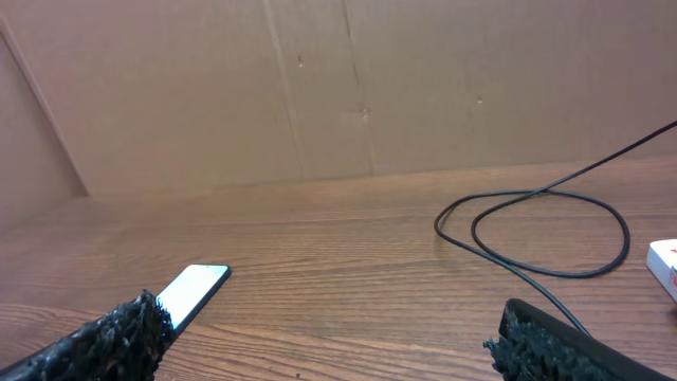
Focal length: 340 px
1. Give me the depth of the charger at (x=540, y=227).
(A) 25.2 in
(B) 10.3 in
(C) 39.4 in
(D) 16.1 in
(D)
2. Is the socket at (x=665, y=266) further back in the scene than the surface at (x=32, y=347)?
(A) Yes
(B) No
(B)
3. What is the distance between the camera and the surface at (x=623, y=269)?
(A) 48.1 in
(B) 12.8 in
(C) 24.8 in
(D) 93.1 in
(B)
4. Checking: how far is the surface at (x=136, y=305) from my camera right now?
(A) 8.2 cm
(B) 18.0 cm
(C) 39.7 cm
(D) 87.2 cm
(A)
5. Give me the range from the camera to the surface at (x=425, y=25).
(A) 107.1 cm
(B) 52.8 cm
(B)
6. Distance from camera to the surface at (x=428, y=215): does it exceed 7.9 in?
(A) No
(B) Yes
(B)
